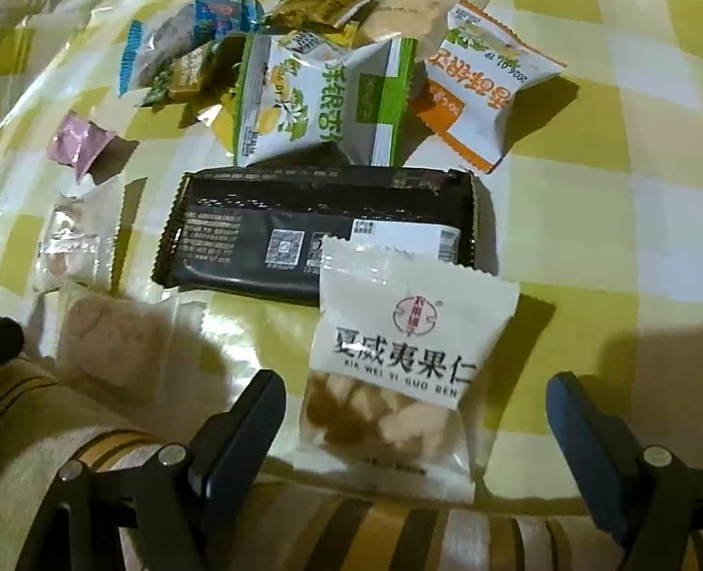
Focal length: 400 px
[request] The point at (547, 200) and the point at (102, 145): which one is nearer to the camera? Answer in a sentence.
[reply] Between the point at (547, 200) and the point at (102, 145), the one closer to the camera is the point at (547, 200).
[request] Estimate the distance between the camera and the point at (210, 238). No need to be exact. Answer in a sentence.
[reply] From where the picture was taken, the point at (210, 238) is about 6 in away.
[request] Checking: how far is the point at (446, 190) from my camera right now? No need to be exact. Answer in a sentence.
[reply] The point at (446, 190) sits 5 in from the camera.
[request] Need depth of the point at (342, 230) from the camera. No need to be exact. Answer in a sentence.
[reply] From where the picture was taken, the point at (342, 230) is about 6 in away.
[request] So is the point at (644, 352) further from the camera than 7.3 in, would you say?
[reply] Nope.
